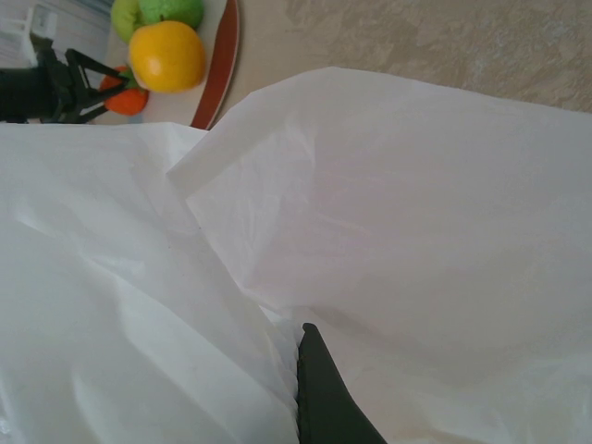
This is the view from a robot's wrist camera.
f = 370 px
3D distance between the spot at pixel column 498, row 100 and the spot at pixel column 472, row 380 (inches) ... 6
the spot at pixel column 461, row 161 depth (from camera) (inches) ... 9
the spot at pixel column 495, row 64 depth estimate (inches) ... 9
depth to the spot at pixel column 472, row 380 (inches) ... 8
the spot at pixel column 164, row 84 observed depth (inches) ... 16
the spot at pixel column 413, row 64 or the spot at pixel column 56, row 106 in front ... spot at pixel column 413, row 64
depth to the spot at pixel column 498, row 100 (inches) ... 8
